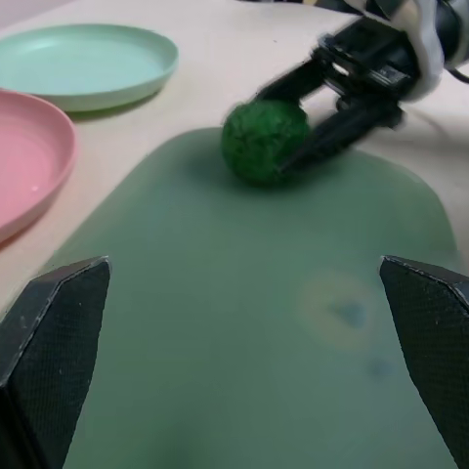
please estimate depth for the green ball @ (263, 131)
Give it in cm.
23.1 centimeters.
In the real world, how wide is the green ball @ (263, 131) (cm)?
4.6 centimeters.
